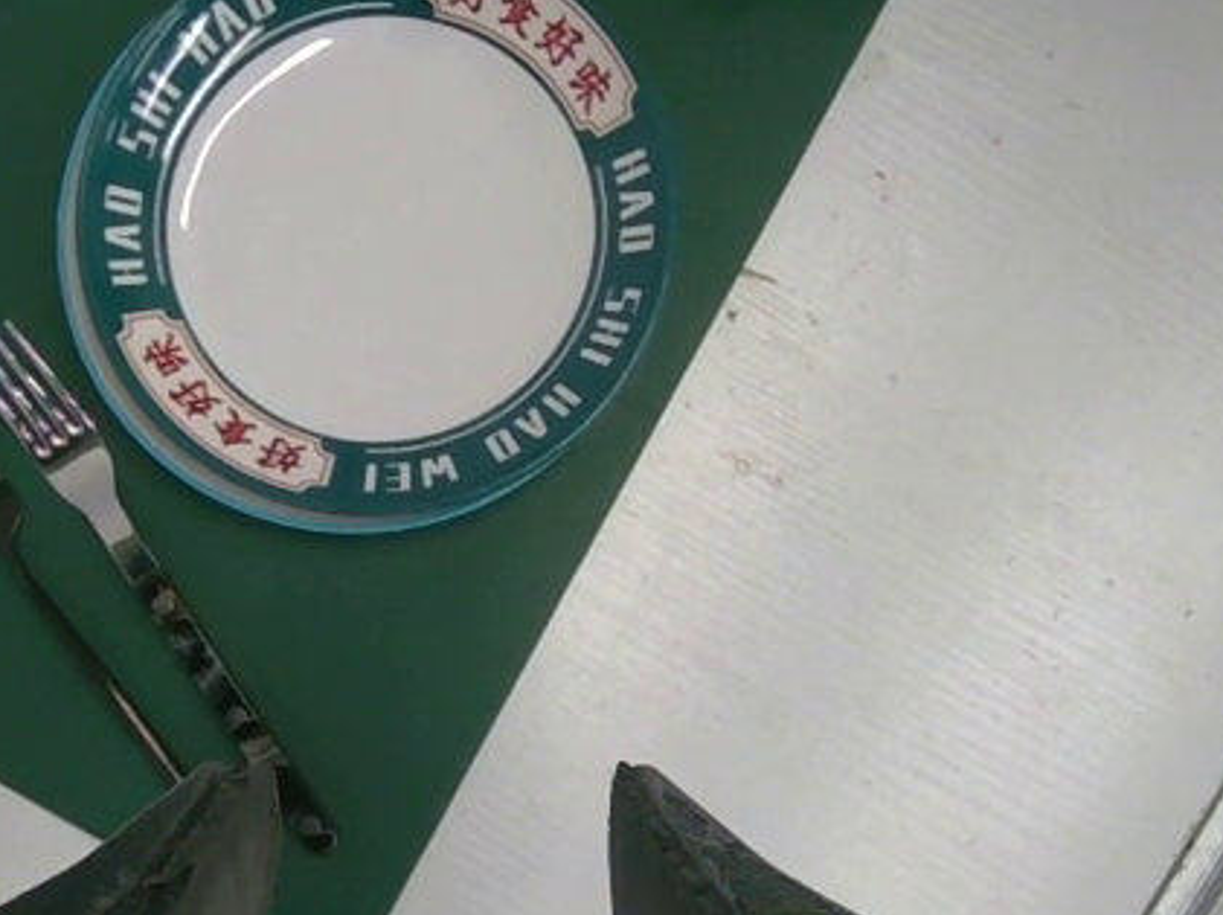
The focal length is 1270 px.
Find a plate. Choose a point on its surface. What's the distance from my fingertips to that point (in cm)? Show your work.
Where the fingertips would meet: at (434, 792), depth ≈ 14.9 cm
Plate: at (364, 184), depth ≈ 43.4 cm
Ahead = object depth − fingertip depth = 43.4 − 14.9 = 28.5 cm
Right of the fingertips ≈ -2.7 cm
Down from the fingertips ≈ -17.4 cm
Straight-line distance = √(ahead² + right² + down²) = √(28.5² + (-2.7)² + (-17.4)²) = 33.5 cm
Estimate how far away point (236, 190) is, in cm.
43.5
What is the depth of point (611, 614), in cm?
44.1
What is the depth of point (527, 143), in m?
0.43
